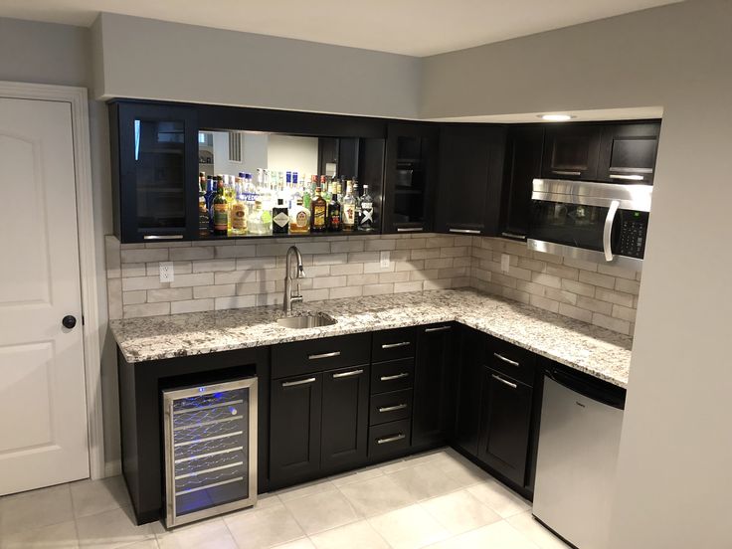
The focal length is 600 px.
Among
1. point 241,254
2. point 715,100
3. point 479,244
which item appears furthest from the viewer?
point 479,244

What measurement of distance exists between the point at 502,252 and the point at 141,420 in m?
2.60

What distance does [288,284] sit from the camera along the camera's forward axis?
358 cm

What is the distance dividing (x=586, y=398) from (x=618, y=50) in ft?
5.11

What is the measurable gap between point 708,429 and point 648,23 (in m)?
1.52

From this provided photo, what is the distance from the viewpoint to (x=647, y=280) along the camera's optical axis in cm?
226

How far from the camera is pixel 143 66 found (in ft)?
9.14

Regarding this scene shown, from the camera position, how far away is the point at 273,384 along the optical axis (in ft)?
10.6

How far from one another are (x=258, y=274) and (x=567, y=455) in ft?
6.62

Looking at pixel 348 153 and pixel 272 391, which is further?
pixel 348 153

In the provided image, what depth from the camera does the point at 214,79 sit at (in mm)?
2957

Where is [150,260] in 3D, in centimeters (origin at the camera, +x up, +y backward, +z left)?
(8, -336, 121)

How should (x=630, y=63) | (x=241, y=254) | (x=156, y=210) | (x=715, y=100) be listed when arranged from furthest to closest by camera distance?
(x=241, y=254)
(x=156, y=210)
(x=630, y=63)
(x=715, y=100)

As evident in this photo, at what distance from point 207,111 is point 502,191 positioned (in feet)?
6.01

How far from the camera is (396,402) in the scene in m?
3.70

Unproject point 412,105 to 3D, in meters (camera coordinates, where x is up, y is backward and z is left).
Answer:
(1.01, -3.58, -0.28)

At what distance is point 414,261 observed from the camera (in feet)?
14.0

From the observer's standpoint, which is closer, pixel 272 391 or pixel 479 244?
pixel 272 391

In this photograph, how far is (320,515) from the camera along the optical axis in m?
3.20

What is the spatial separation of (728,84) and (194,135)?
232 cm

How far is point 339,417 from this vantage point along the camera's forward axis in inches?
137

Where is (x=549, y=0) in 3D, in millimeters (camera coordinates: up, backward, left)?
(1003, -2191, -672)

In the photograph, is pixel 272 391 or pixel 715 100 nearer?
pixel 715 100
